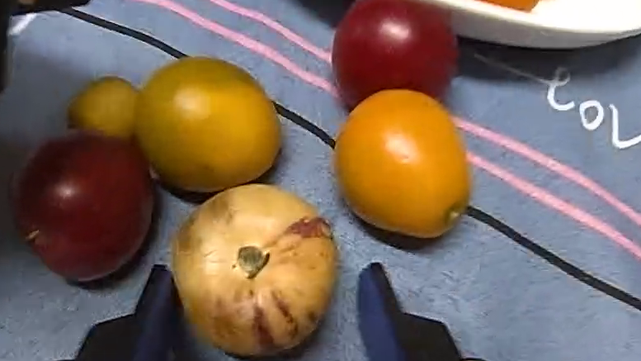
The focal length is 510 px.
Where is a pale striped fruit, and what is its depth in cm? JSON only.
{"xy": [252, 270], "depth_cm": 10.8}
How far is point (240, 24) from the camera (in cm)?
19.1
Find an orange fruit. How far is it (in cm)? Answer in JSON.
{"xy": [401, 159], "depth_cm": 12.0}
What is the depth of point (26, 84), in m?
0.174
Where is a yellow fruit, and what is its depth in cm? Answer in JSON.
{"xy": [207, 122], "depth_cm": 13.0}
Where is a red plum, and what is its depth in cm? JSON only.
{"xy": [392, 47], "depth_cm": 14.3}
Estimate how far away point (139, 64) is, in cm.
17.9
